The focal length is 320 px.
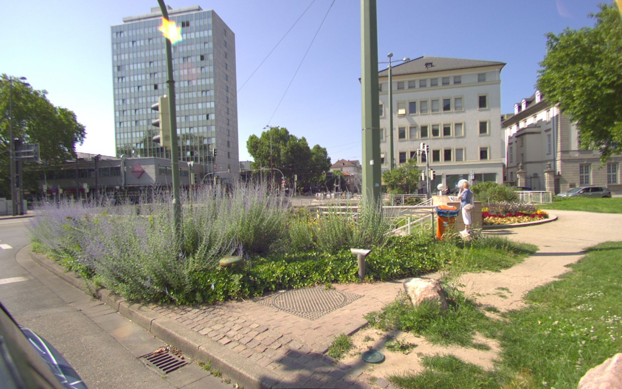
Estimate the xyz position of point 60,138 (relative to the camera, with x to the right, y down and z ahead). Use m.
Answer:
(-42.14, -9.07, 55.34)

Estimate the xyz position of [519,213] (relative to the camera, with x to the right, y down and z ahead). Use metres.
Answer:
(8.73, 0.80, 13.24)

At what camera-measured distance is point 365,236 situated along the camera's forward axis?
20.3ft

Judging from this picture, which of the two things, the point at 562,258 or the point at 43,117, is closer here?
the point at 562,258

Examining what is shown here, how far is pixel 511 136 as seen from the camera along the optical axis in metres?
62.3

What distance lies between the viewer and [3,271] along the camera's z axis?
699 centimetres

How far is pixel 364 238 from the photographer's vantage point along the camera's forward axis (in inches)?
218

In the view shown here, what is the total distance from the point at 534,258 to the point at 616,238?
4.03m

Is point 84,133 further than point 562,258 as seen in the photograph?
Yes

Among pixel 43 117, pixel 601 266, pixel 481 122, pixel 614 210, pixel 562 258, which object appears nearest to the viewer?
pixel 601 266

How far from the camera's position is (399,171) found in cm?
2665

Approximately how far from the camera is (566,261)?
592cm

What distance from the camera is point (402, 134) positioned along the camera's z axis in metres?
54.2

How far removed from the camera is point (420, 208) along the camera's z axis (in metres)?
8.34

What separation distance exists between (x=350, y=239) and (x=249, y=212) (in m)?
1.85

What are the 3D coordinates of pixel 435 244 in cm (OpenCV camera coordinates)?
(270, 105, 676)

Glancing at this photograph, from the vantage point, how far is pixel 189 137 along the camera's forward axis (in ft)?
255

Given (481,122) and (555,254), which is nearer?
(555,254)

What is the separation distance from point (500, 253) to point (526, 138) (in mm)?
54971

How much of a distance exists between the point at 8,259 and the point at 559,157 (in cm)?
5704

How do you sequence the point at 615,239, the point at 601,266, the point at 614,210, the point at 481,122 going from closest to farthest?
the point at 601,266 < the point at 615,239 < the point at 614,210 < the point at 481,122

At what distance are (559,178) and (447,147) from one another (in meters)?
15.4

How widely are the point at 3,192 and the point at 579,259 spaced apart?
79.3 metres
